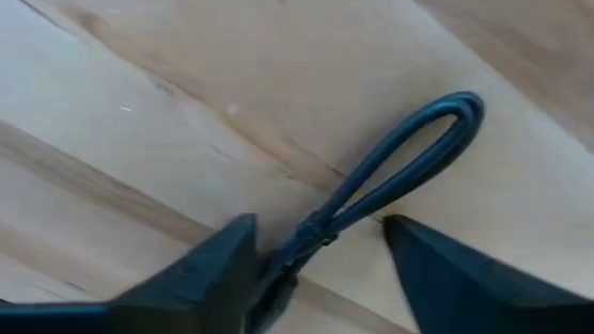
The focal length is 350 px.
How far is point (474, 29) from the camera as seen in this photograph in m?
0.07

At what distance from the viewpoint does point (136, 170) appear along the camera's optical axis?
8.3 cm

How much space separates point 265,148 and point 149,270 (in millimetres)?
55

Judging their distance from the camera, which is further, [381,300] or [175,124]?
[381,300]

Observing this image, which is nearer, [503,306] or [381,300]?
[503,306]

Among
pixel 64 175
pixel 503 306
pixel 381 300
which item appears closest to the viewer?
pixel 503 306

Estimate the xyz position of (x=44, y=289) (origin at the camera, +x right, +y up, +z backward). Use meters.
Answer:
(-0.078, -0.038, -0.106)

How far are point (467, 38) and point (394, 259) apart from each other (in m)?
0.06

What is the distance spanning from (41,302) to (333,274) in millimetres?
93

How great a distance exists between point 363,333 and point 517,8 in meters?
0.10

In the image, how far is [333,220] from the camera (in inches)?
3.34

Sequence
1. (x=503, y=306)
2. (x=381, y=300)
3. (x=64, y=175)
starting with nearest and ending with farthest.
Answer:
(x=503, y=306)
(x=64, y=175)
(x=381, y=300)

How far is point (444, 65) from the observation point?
70 mm

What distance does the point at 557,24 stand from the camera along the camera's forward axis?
0.219ft

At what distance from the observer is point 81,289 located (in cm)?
10.6

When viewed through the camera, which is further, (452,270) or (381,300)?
(381,300)

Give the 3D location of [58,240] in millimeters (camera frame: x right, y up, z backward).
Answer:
(-67, -21, -96)

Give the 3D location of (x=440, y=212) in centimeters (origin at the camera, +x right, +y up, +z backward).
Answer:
(3.7, -1.2, -8.8)

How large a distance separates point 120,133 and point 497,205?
9.3 cm

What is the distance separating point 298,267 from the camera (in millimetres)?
92

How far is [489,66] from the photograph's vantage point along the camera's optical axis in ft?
0.23

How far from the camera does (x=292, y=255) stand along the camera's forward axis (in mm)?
89

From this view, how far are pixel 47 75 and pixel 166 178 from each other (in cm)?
3.2
